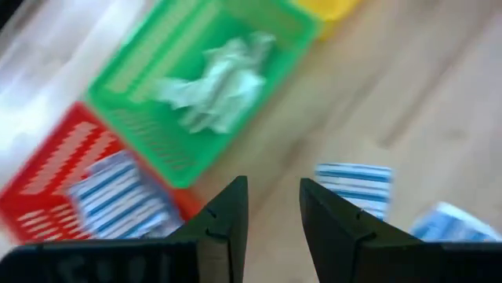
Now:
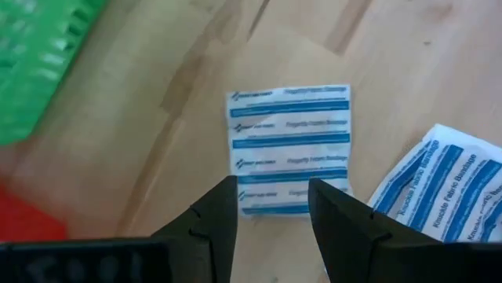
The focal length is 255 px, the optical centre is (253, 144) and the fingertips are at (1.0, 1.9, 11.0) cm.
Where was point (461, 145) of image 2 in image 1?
[458, 218]
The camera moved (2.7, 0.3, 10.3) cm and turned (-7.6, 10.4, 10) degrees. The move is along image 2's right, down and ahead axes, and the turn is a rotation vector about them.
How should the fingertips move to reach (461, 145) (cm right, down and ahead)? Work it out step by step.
Match in image 1: (458, 218)
Lens distortion: small
With the camera's turn undone = (458, 218) rotated by (7.6, -10.4, -10) degrees = (393, 148)
Parallax in x = 393 - 461 = -68 px
Pixels from centre = 393 - 253 = 140 px
Depth = (focal length * move right - pixels from centre * move ahead) / parallax = (255 * 2.7 - 140 * 10.3) / (-68) = (688.5 - 1442) / (-68) = -753.5 / (-68) = 11.1 cm
Right of the camera: about 9.2 cm
Down from the camera: about 0.1 cm
Offset = (right, down, depth) - fingertips = (9.2, 0.1, 11.1) - (1.0, 1.9, 11.0) = (8.2, -1.8, 0.1) cm
Would the fingertips close on that exact spot? no
